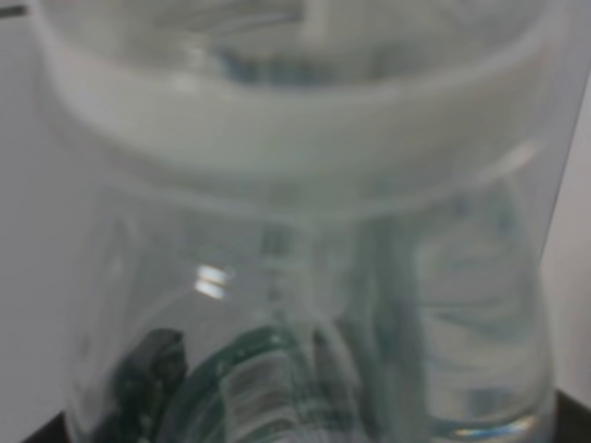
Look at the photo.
In this picture, how far from the camera is the spot at pixel <70, 273>?
(1) 53.0 centimeters
(2) 6.5 centimeters
(3) 13.1 centimeters
(4) 26.4 centimeters
4
Estimate depth: the spot at pixel <66, 173>.
(1) 11.7 centimeters
(2) 25.6 centimeters
(3) 17.3 centimeters
2
I'd like to know the distance between the spot at pixel <70, 273> and the spot at pixel <66, 173>.
(1) 4.6 centimeters
(2) 8.8 centimeters
1
How far back from the lens is the spot at pixel <58, 191>?
(1) 25.6 centimeters
(2) 47.6 centimeters
1
